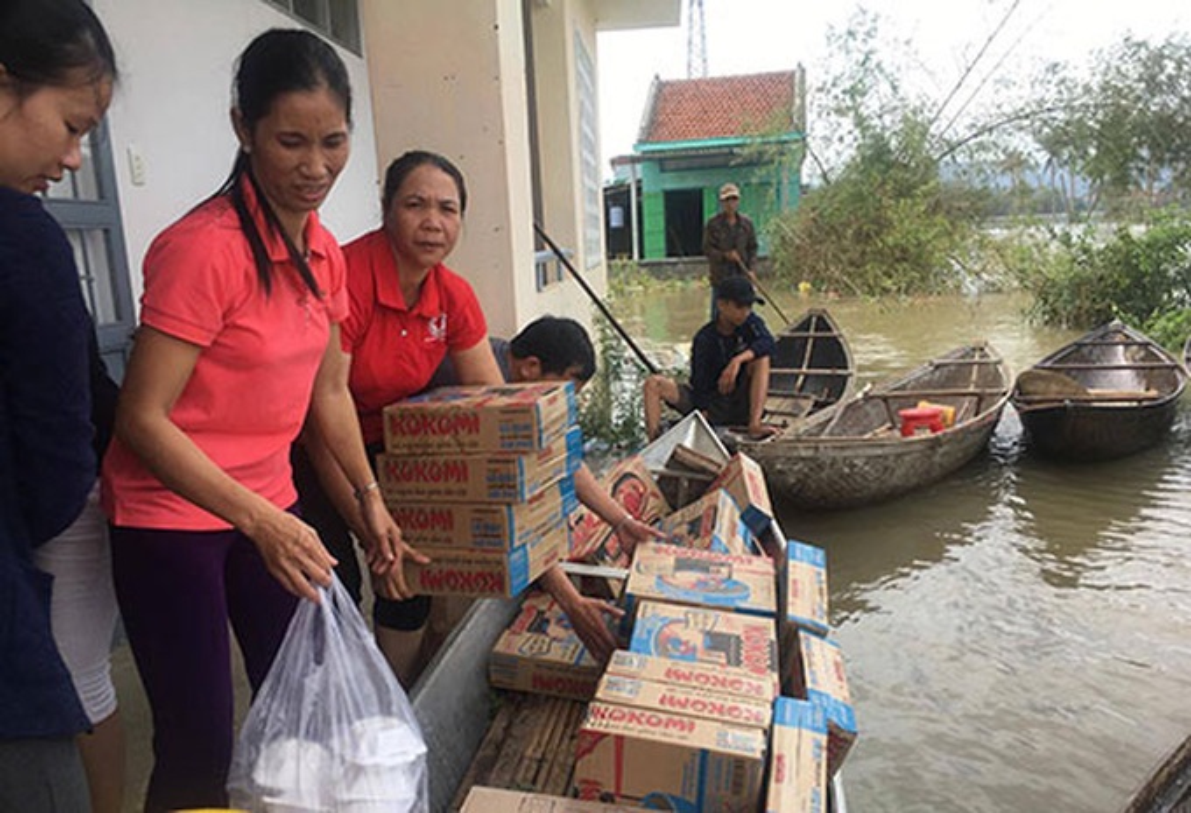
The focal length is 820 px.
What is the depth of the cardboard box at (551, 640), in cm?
217.2
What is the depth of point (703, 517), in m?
2.518
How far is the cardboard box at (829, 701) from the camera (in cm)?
176.3
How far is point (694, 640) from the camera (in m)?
1.837
